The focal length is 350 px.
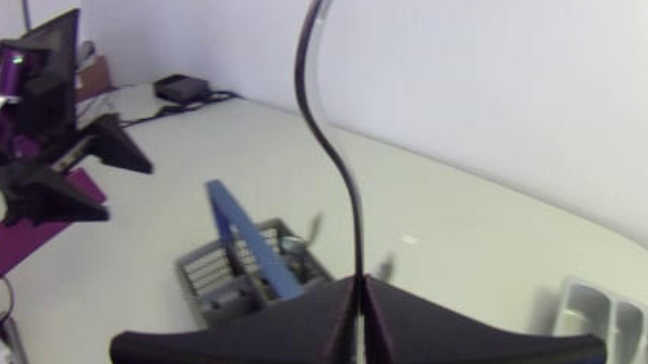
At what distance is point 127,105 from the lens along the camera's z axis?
118.6 centimetres

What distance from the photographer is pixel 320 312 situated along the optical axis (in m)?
0.069

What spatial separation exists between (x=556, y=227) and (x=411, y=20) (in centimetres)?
51.3

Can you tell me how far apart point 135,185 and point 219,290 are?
50.5 cm

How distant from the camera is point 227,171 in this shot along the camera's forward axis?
763 mm

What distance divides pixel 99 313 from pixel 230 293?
278 mm

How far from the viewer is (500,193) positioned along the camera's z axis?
2.174 ft

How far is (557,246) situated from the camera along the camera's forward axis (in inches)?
20.70

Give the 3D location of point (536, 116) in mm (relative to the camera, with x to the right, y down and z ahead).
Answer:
(409, -132, 585)

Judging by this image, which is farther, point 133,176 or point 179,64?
point 179,64

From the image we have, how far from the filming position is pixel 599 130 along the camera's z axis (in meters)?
0.506

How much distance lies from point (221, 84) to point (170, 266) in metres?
0.813

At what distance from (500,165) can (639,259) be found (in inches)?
14.62

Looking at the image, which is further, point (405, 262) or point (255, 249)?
point (405, 262)

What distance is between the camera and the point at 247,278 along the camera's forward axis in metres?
0.382

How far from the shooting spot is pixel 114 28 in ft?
5.324

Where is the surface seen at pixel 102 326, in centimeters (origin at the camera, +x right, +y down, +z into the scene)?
(-34.9, 21.5, 42.9)

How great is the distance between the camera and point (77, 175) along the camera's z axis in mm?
790

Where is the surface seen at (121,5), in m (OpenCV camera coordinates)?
(-1.099, -0.928, 1.459)

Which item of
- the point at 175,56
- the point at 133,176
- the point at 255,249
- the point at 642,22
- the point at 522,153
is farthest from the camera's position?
the point at 175,56

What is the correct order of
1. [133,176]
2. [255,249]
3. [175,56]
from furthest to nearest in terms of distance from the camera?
[175,56]
[133,176]
[255,249]

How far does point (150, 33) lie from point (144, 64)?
8.43 inches

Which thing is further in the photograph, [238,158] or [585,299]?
[238,158]
